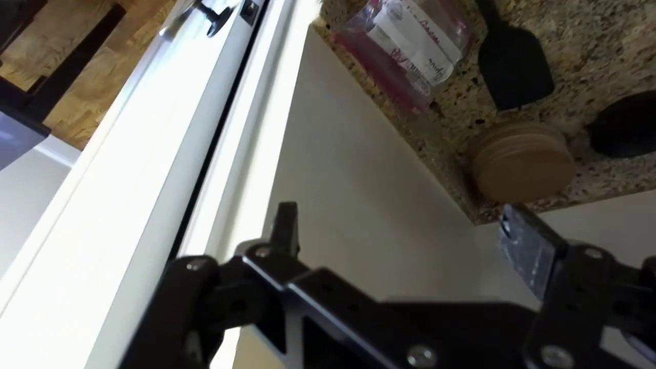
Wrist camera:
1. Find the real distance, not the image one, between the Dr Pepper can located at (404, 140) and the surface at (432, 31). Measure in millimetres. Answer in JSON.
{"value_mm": null}
